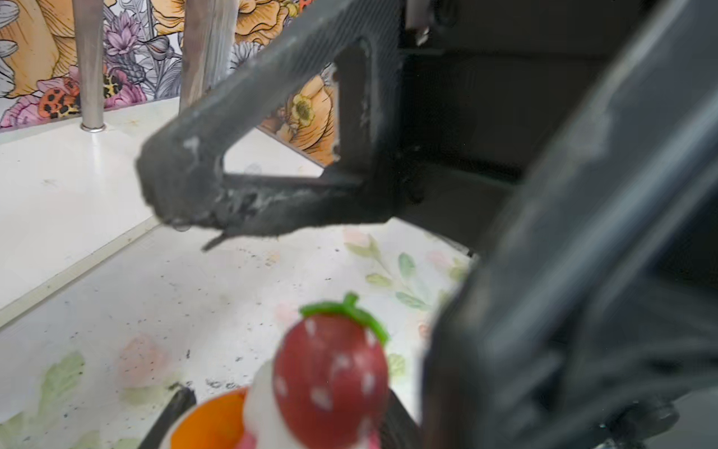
What is the distance between the spot at 578,41 and the spot at 274,107, measured point to point?
A. 62 mm
B. 38 mm

A

Give the depth of the spot at 57,156 relative to the camera.
A. 185 mm
B. 92 mm
C. 370 mm

C

Depth to the spot at 98,380, please.
A. 152 mm
B. 291 mm

B

Quick one: the spot at 578,41 or the spot at 219,318, which is farther out from the camera?
A. the spot at 219,318
B. the spot at 578,41

A

distance from the spot at 27,234 to the spot at 98,380?
A. 136 mm
B. 261 mm

A

How far off is the spot at 274,107 from whoever took this picture?
A. 54 mm
B. 38 mm
C. 77 mm

C

what is distance between the spot at 57,156 and the spot at 342,84
A. 231 mm
B. 811 mm
C. 1520 mm
D. 433 mm

D

Say the depth of the spot at 342,84.
A. 104 mm
B. 208 mm
C. 415 mm
D. 831 mm

A

